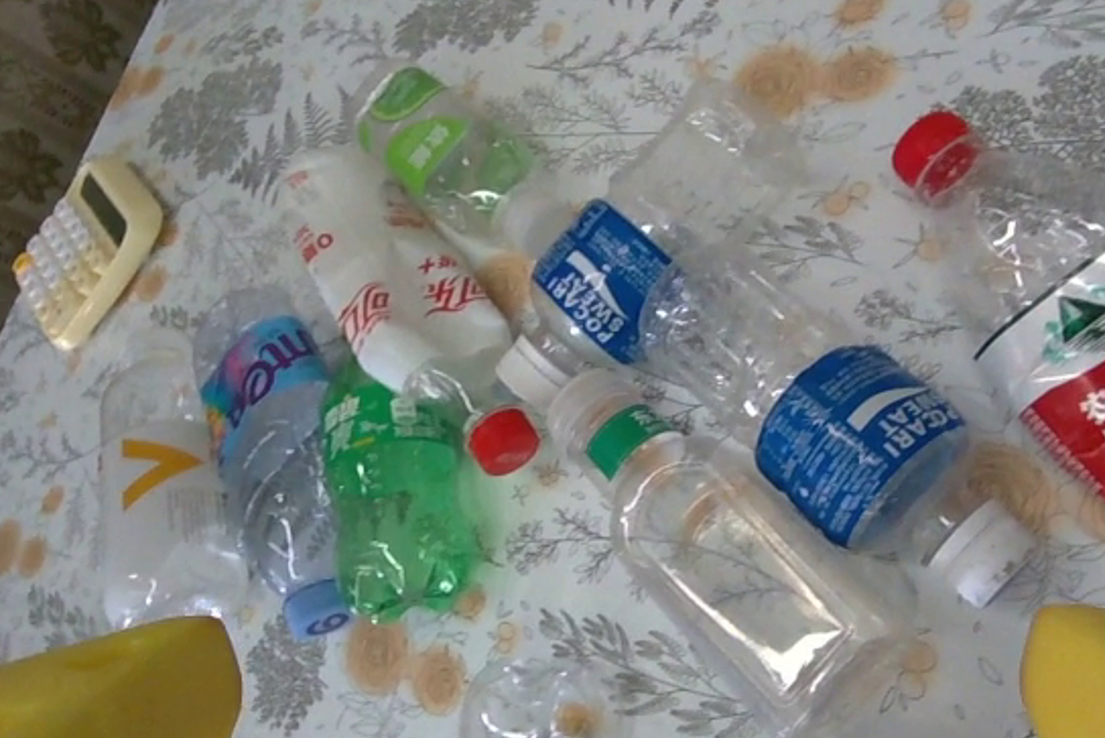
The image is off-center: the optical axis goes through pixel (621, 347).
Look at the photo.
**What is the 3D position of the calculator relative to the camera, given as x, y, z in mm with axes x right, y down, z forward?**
(-400, -75, 592)

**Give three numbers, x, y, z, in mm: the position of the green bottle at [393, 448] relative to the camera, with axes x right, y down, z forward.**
(-103, 45, 356)

